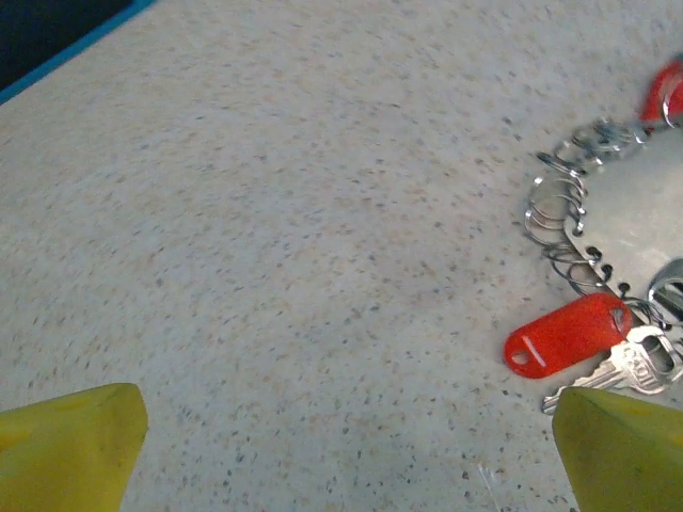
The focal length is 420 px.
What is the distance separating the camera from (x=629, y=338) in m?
0.16

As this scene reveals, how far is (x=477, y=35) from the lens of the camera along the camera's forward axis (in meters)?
0.24

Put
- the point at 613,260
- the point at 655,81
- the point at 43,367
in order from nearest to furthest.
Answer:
the point at 613,260, the point at 655,81, the point at 43,367

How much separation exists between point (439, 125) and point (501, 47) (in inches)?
2.30

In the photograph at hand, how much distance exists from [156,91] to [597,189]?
11.55 inches

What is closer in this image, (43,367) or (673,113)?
(673,113)

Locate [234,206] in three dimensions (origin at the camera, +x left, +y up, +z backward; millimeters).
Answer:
(63, 29, -245)

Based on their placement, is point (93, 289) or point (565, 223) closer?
point (565, 223)

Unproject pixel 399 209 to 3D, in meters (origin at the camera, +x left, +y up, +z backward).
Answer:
(-0.030, 0.023, -0.213)

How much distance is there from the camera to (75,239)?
0.28 m

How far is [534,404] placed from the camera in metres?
0.17

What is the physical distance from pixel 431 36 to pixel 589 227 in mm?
145

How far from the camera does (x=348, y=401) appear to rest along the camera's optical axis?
18.8 cm

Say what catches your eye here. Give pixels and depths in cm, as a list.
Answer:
- red-headed key (568, 333): 15.9 cm
- silvery key (630, 369): 16.0 cm

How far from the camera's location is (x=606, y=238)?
17.9cm

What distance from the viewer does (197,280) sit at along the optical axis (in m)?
0.23

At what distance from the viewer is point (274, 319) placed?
21.3cm

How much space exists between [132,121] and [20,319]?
0.15 meters
